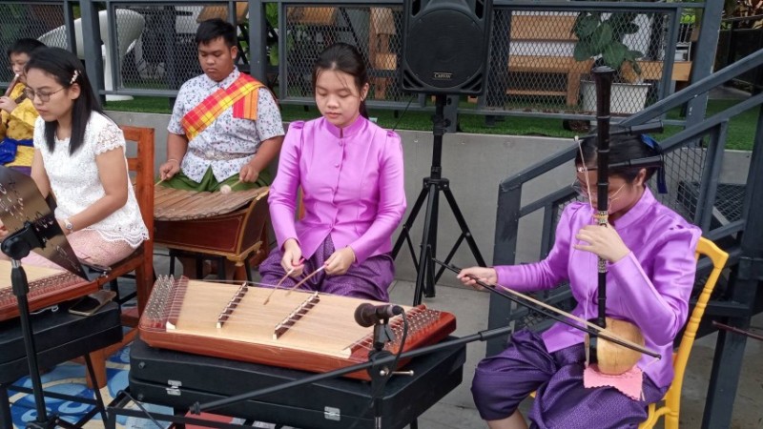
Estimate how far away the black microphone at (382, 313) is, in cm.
129.4
